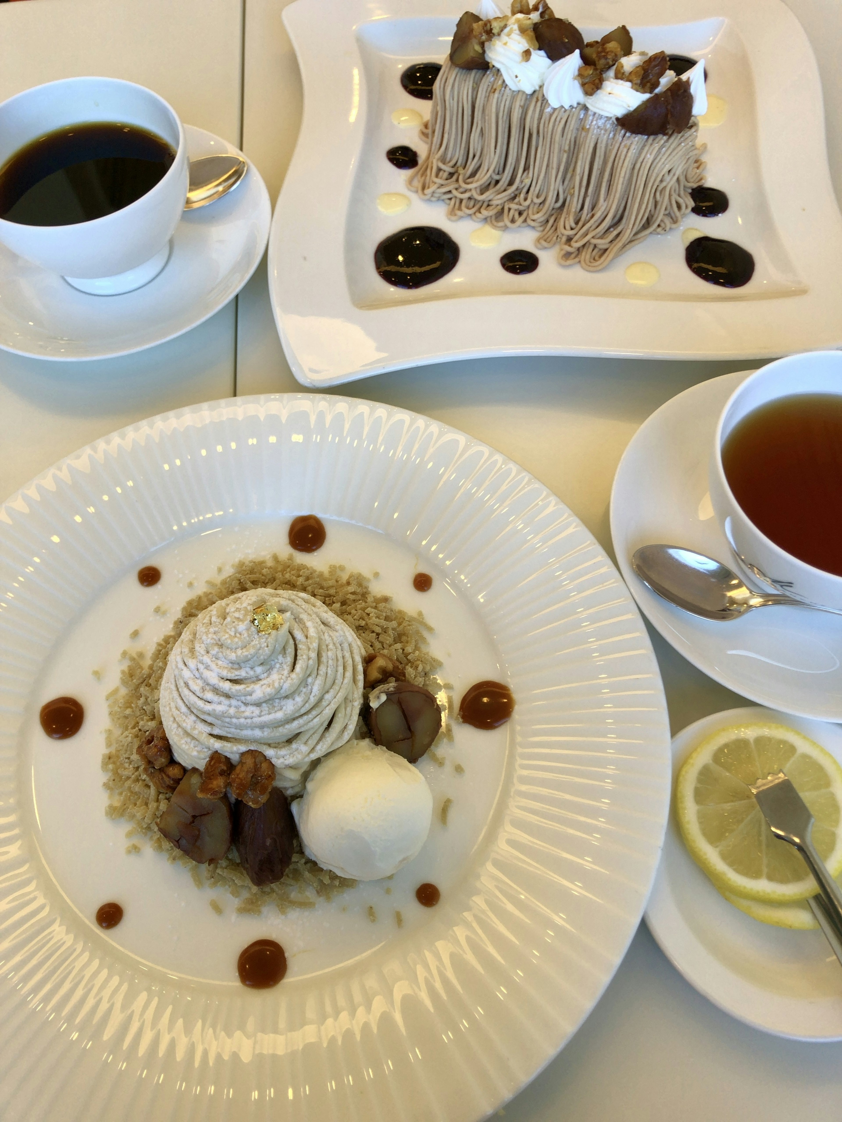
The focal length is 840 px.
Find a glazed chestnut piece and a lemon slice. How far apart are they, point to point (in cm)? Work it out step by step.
Glazed chestnut piece: pixel (197, 821), depth: about 27.7 cm
Lemon slice: pixel (776, 912), depth: about 26.5 cm
Gap across the image: about 18.8 cm
Depth gap = 27.7 - 26.5 = 1.2 cm
Distance = sqrt(gap across the image^2 + depth gap^2) = sqrt(18.8^2 + 1.2^2) = 18.8 cm
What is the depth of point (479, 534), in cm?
33.0
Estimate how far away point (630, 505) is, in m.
0.325
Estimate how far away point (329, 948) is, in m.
0.275
